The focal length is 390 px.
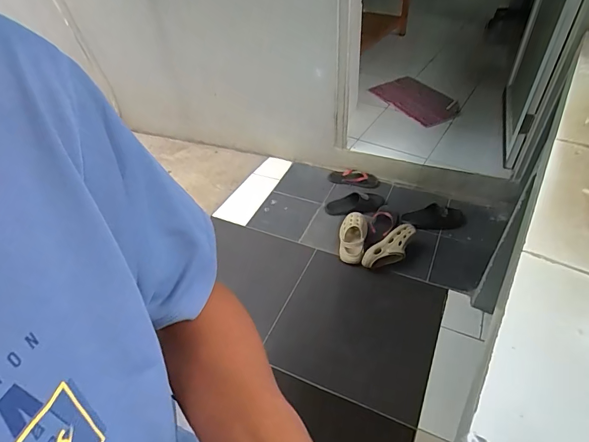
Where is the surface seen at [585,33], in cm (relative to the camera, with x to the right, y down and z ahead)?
(108.5, -70.2, 144.8)

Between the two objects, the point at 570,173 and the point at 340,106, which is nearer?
the point at 570,173

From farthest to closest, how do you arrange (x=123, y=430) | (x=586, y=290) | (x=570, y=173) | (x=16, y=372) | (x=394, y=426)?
(x=394, y=426), (x=570, y=173), (x=586, y=290), (x=123, y=430), (x=16, y=372)

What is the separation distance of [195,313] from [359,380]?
1.357m

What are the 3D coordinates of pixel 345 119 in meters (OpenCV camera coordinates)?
(0.296, -0.585, 2.236)

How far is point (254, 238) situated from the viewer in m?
1.917

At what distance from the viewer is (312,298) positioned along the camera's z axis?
1.747m

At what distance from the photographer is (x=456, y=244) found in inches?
70.57

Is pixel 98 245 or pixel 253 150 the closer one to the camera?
pixel 98 245

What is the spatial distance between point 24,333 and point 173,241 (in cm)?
12.1

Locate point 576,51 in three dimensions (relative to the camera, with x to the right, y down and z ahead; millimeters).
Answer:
(1104, -664, 1520)

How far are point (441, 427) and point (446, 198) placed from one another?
3.697ft

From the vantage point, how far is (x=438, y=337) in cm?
151.0

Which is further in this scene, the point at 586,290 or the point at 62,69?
the point at 586,290

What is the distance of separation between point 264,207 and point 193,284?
1719 millimetres

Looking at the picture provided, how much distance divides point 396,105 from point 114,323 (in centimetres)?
259.8

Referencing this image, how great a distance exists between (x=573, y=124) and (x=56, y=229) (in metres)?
1.132

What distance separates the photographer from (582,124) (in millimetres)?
950

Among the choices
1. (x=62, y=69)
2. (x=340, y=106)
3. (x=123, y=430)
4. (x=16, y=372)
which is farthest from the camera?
(x=340, y=106)

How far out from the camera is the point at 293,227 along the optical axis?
193.6 cm

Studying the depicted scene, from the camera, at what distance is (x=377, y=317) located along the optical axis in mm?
1638

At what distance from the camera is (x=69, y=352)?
21.2 centimetres

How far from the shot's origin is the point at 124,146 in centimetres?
24.5
